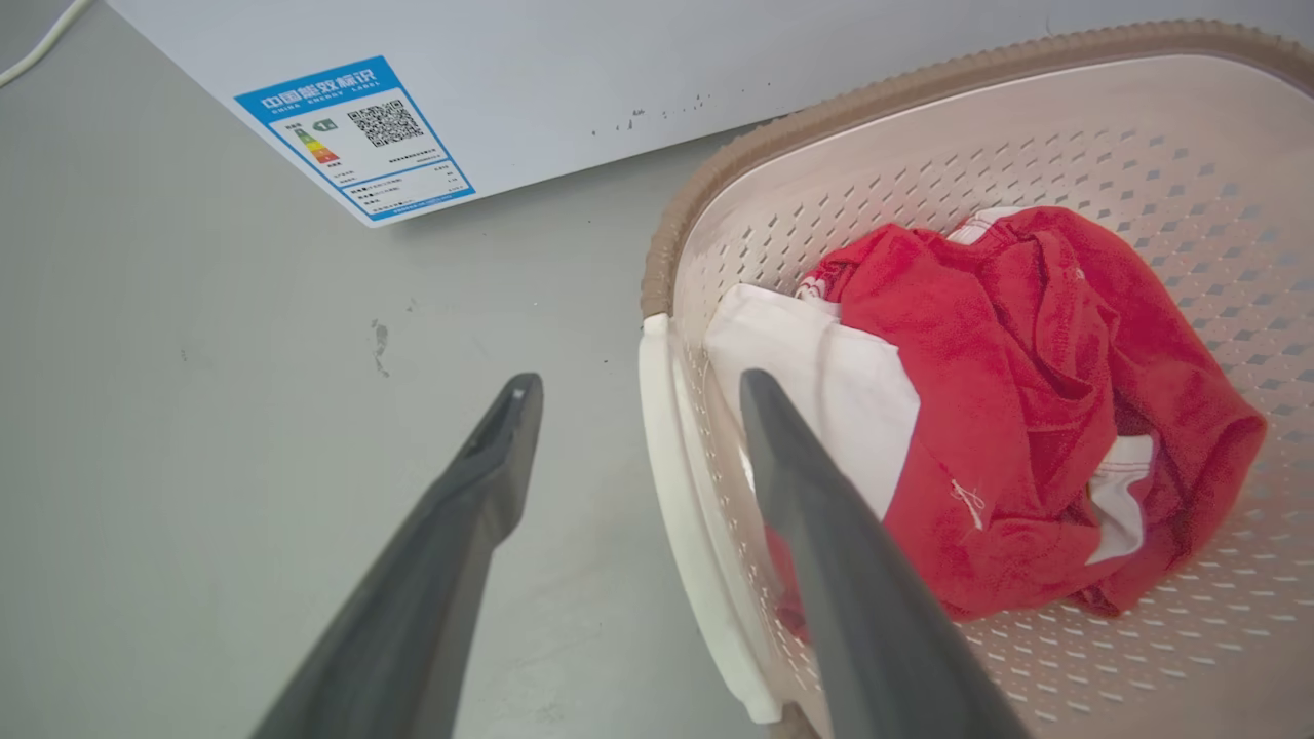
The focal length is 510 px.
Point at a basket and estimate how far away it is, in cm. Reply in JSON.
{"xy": [1137, 124], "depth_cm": 22.3}
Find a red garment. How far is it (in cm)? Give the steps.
Pixel: (1055, 357)
Opposite edges: (887, 225), (1155, 582)
Span in pixels = sqrt((1155 - 887)^2 + (582 - 225)^2) = 446 px
Physical span ≈ 21.6 cm
Distance = focal length * physical span / span in pixels = 510 * 21.6 / 446 = 24.7 cm
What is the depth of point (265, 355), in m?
0.36
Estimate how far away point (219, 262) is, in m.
0.39
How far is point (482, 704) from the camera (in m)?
0.28
